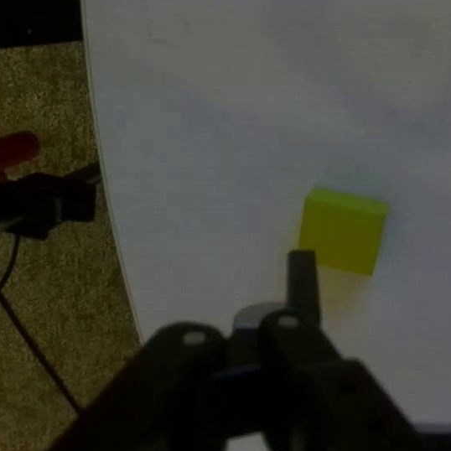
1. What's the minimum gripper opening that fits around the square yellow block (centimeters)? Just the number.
3
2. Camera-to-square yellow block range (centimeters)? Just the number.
25
